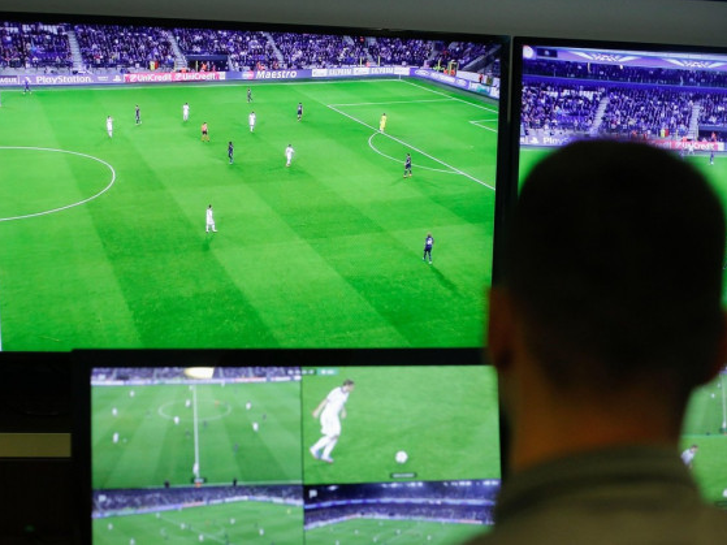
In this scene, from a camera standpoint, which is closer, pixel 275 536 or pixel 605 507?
pixel 605 507

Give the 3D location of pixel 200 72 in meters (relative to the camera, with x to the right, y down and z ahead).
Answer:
(-0.62, -0.76, 3.51)

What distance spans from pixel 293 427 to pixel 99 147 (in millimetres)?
2088

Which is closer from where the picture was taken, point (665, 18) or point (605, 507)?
point (605, 507)

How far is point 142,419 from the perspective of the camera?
1.66 m

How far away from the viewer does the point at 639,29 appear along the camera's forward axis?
13.2 feet

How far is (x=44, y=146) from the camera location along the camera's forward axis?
346cm

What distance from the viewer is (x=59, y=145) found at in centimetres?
349

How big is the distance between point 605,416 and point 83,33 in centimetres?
294

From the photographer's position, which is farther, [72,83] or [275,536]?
[72,83]

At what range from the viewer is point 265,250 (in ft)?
11.9

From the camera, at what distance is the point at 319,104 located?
12.3 ft

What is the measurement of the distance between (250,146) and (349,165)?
409mm

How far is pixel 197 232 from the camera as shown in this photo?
3.55 meters

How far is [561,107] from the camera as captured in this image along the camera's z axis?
362 cm

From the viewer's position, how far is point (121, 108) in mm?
3607

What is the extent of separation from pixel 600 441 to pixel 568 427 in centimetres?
3

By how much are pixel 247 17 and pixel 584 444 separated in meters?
3.16

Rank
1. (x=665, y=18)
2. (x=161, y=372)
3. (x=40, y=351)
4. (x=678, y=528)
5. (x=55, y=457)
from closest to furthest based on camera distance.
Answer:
(x=678, y=528) → (x=161, y=372) → (x=55, y=457) → (x=40, y=351) → (x=665, y=18)

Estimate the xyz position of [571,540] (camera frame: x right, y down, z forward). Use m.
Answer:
(0.16, 0.21, 0.72)

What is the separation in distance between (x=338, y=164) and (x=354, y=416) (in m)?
2.20

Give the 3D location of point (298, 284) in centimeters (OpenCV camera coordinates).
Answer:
(-25, 5, 363)

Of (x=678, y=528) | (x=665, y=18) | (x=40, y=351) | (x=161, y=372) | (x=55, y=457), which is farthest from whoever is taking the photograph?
(x=665, y=18)
